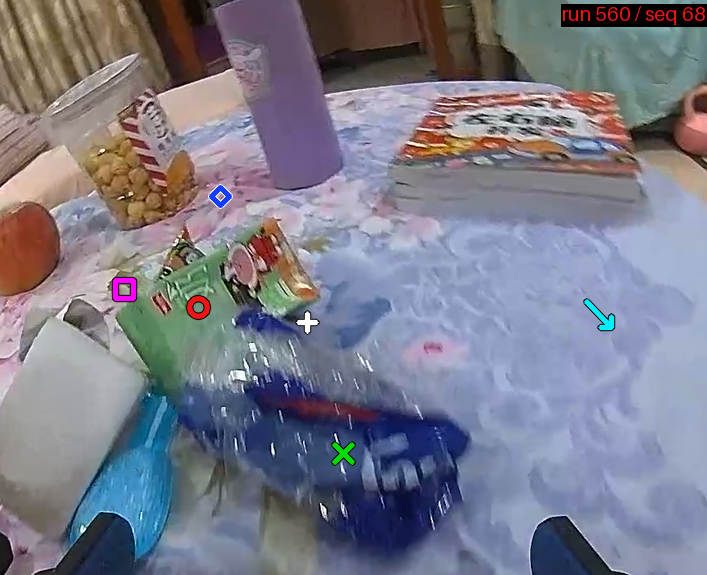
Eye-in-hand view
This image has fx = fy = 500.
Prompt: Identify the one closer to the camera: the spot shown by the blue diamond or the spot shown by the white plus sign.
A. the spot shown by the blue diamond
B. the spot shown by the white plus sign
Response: B.

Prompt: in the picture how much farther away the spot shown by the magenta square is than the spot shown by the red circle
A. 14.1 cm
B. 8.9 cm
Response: A.

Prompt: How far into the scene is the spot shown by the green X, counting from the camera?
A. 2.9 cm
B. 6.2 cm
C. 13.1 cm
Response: C.

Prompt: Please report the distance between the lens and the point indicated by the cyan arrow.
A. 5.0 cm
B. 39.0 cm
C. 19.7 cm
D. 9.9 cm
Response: C.

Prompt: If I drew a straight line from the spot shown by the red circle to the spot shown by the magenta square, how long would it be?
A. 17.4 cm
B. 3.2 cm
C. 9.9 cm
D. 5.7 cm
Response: A.

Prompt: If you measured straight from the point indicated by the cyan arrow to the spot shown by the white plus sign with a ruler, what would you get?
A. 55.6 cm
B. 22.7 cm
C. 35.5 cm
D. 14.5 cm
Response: D.

